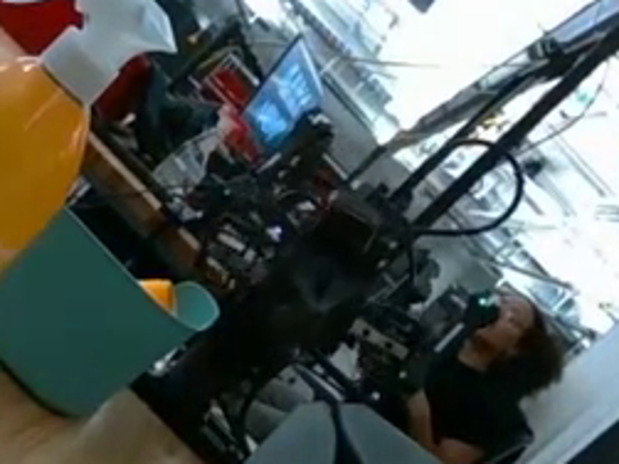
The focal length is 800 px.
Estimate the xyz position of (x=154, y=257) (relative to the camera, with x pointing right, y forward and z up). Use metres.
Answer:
(-0.379, 1.922, -0.065)

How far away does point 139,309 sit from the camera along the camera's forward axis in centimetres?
55.4

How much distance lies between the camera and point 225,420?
0.805 metres

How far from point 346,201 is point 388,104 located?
15.153 ft

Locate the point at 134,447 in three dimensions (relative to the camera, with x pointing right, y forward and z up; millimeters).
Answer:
(-149, 657, -183)

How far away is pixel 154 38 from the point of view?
16.25 inches

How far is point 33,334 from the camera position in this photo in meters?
0.564

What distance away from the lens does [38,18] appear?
215.4 cm

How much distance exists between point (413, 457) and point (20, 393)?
1.769 ft

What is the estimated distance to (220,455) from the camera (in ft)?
2.537

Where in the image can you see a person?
(496, 361)

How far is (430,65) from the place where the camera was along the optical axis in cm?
512.4

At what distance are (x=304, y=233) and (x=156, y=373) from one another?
25.3 cm

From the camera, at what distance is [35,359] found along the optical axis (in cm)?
56.7
